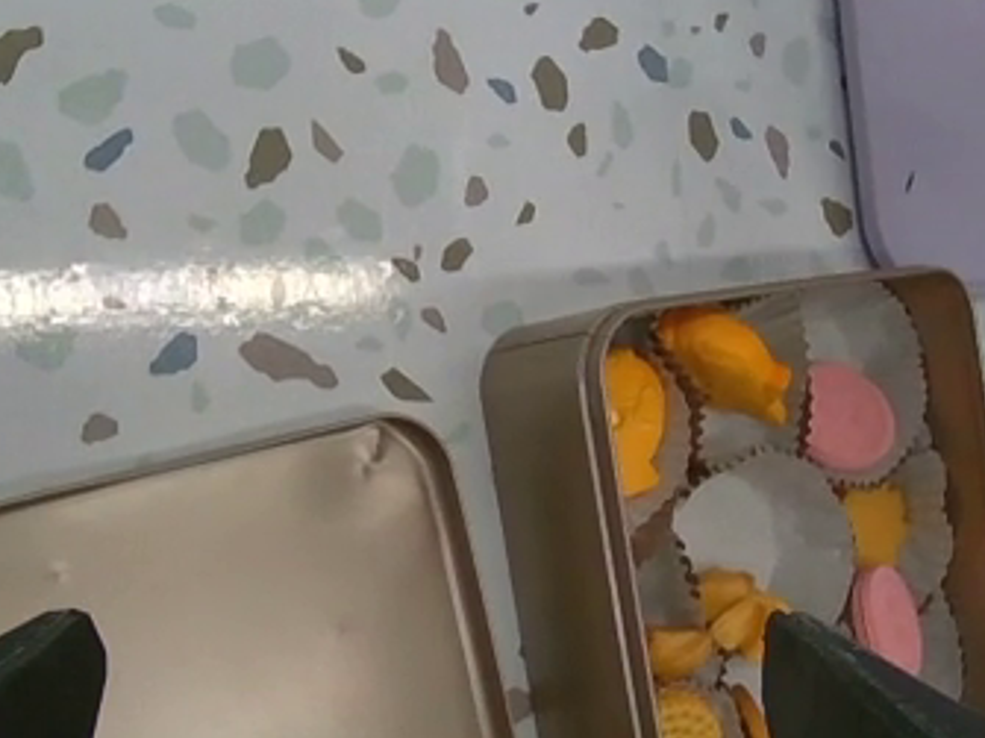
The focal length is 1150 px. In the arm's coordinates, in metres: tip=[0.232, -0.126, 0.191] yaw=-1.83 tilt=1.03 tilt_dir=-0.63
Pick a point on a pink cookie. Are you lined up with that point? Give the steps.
Pink cookie: at (854, 418)
Spot straight below the gripper: (87, 583)
Offset right in the image ≈ 0.274 m
Offset up in the image ≈ 0.058 m
Image right, in the arm's axes = (cos(yaw), sin(yaw)) = (cos(-1.83), sin(-1.83)) = (-0.256, -0.967)
Image up, in the arm's axes = (-sin(yaw), cos(yaw)) = (0.967, -0.256)
Move = offset right × image right + offset up × image up = 0.274 × (-0.256, -0.967) + 0.058 × (0.967, -0.256) = (-0.014, -0.280) m
Goal = tip + move = (0.232, -0.126) + (-0.014, -0.280) = (0.218, -0.406) m
Distance to move = √((-0.014)² + (-0.280)²) = 0.280 m
Lined up (within 0.02 m)? 0.280 ≥ 0.02, so no
